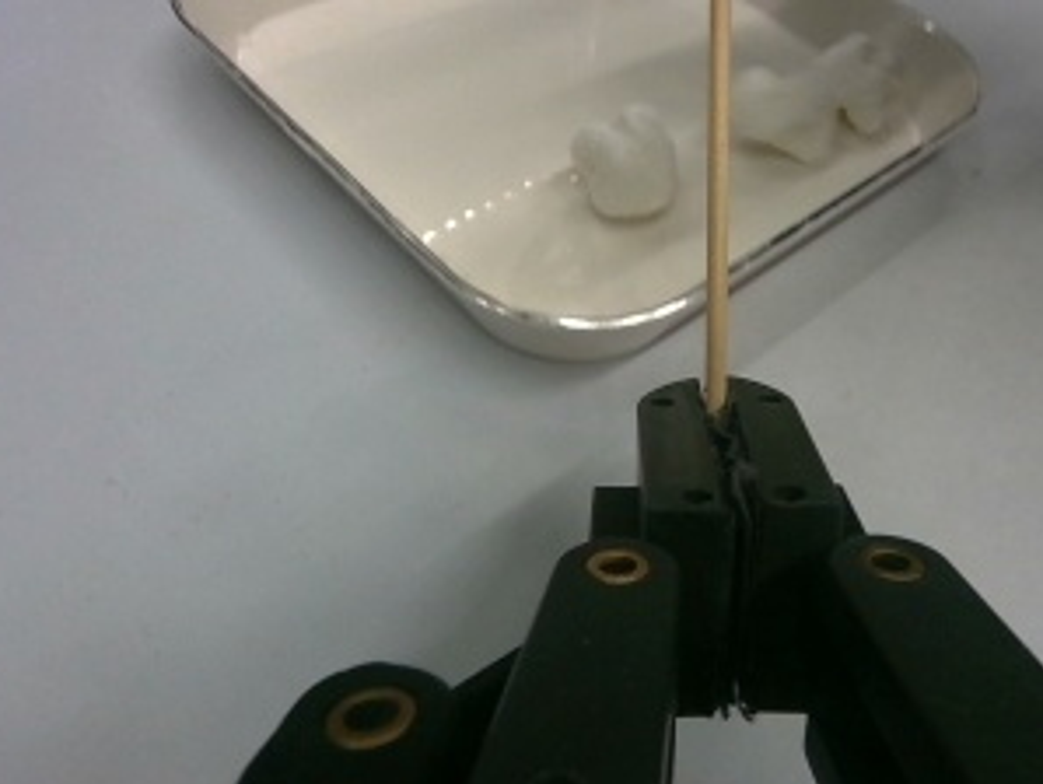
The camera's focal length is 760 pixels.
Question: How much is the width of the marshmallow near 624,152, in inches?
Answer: 0.8 inches

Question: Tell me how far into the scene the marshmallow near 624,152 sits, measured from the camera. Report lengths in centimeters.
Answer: 16.5 centimeters

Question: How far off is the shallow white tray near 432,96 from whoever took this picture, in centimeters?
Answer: 18.6 centimeters

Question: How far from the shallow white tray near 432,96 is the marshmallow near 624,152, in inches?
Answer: 2.2 inches

